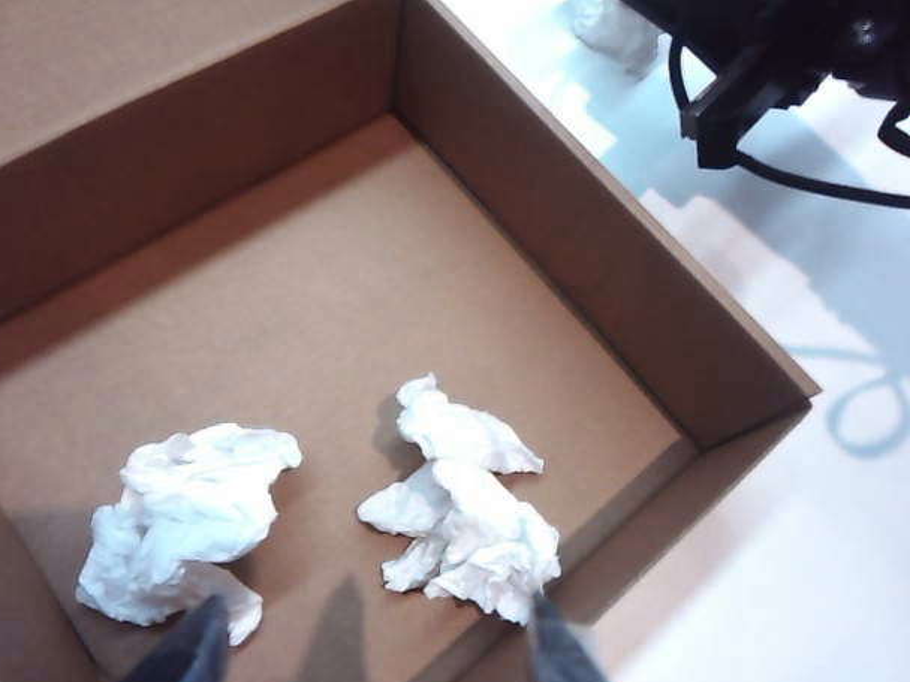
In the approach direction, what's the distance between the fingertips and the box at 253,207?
about 18 centimeters
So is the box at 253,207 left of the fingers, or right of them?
left
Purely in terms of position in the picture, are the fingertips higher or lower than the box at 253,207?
lower
